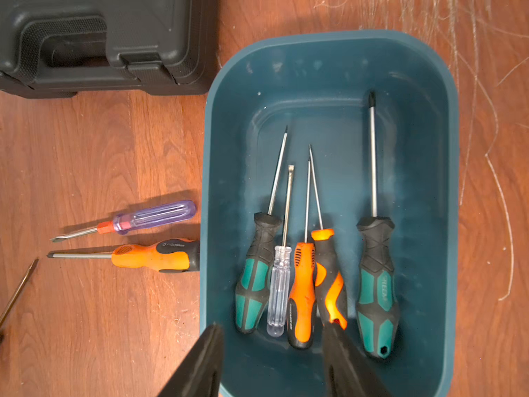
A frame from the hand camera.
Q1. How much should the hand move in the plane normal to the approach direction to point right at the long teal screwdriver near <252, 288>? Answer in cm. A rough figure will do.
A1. Aligning the claw with the long teal screwdriver near <252, 288> in the gripper frame takes 2cm to the left and 6cm down.

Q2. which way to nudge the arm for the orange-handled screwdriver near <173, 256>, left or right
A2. Left, I think.

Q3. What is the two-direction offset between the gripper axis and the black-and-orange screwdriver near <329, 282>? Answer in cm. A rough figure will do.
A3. To line the gripper up with the black-and-orange screwdriver near <329, 282> in its own frame, it should move 4cm to the right and 5cm down.

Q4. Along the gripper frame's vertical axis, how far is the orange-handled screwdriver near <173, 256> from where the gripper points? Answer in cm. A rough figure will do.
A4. The TCP, moving up or down in the end effector's frame to center on the orange-handled screwdriver near <173, 256>, needs to go 4cm down.

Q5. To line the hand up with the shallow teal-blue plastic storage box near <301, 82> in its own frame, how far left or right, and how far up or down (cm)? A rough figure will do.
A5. The alignment correction needed for the shallow teal-blue plastic storage box near <301, 82> in the tool frame is 2cm to the right and 9cm up.

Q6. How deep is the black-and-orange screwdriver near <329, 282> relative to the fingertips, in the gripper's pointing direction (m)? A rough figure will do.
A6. Estimated 0.09m.

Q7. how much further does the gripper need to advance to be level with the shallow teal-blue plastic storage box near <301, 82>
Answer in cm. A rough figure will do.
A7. Approx. 16cm.

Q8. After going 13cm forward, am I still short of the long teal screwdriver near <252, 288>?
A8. no

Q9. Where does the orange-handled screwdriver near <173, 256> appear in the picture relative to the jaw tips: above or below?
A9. In the picture, the orange-handled screwdriver near <173, 256> is above the jaw tips.

